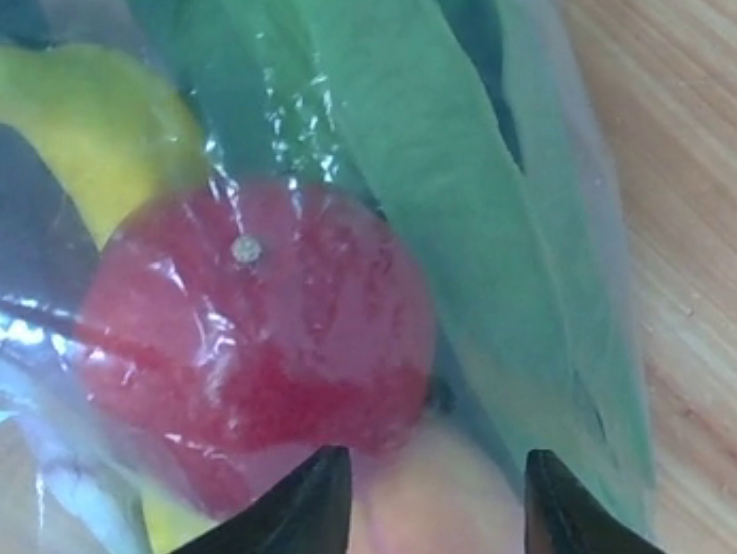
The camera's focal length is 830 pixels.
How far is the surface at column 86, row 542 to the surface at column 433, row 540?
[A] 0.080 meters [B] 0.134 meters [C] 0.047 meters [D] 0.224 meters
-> B
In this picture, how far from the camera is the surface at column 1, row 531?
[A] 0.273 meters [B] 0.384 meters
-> A
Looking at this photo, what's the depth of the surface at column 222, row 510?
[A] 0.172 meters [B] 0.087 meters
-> A
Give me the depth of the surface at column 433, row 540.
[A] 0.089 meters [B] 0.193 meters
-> B
